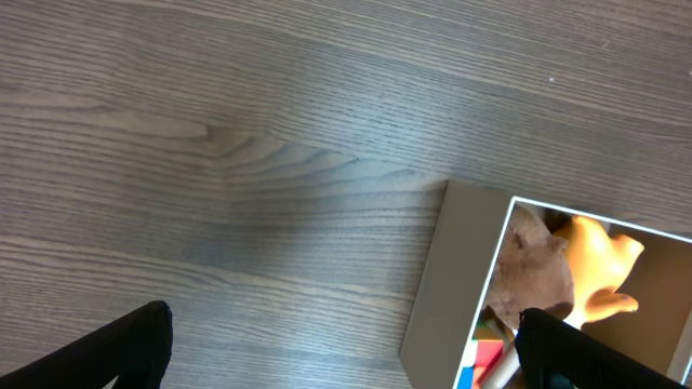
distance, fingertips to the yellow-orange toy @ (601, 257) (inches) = 11.4
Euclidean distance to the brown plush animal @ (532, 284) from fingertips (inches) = 7.6
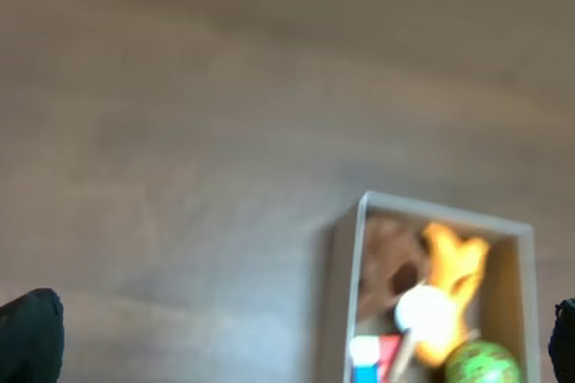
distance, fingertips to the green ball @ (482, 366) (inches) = 17.4
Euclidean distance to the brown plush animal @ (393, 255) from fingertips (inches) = 15.6
